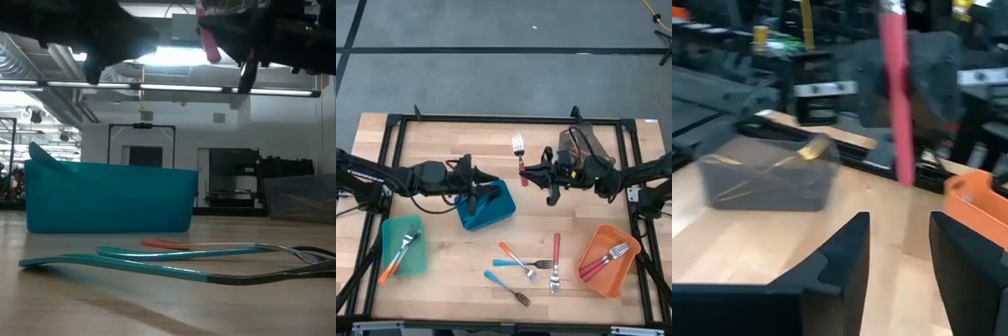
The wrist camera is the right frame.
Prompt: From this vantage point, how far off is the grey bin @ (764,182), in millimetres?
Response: Approximately 445 mm.

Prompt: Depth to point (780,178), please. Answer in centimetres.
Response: I'd estimate 44.4 cm.

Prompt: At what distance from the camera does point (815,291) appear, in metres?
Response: Point (815,291) sits about 0.040 m away.

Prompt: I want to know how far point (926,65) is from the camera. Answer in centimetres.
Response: I'd say 16.0 cm.

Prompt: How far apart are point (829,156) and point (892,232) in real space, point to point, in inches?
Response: About 6.4 in apart.

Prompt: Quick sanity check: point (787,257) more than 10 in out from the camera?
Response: yep

